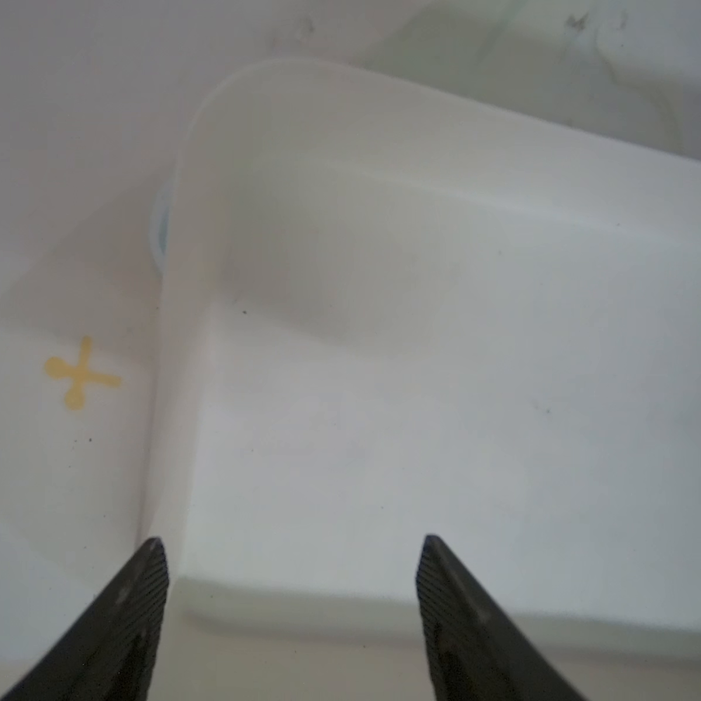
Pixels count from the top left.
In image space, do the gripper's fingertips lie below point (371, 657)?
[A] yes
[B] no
B

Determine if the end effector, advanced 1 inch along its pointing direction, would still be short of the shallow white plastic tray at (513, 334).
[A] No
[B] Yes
B

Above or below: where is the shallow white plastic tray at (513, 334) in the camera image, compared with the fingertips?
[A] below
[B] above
B

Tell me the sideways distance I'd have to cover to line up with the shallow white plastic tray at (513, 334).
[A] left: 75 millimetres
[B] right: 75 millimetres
B

